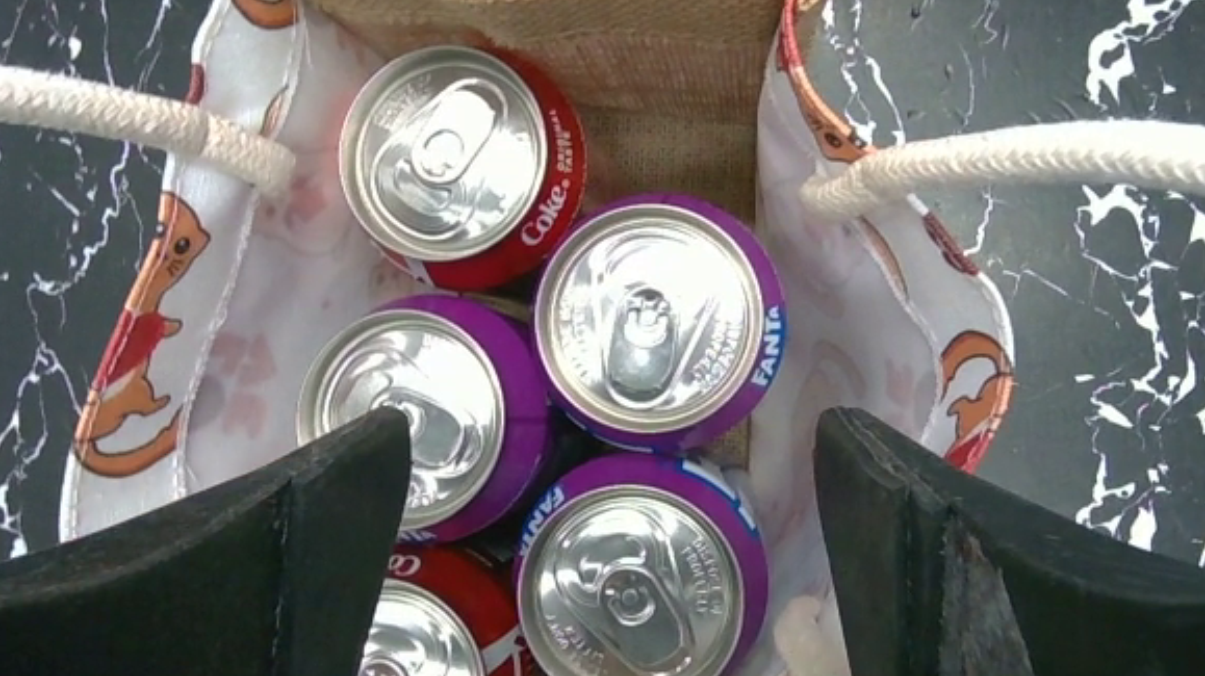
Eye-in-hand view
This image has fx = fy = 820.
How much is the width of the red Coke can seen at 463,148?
0.061 m

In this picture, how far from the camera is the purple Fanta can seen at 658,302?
0.192 m

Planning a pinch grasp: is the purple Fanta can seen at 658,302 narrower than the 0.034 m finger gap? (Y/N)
N

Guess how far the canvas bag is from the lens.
0.212 m

